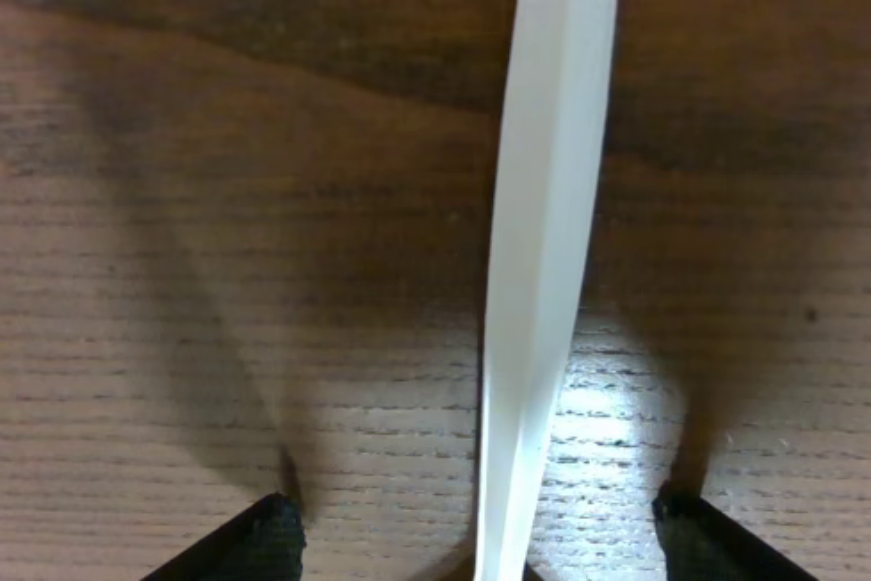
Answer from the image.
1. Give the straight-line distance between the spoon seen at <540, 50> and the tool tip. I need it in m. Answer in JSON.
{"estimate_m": 0.072}
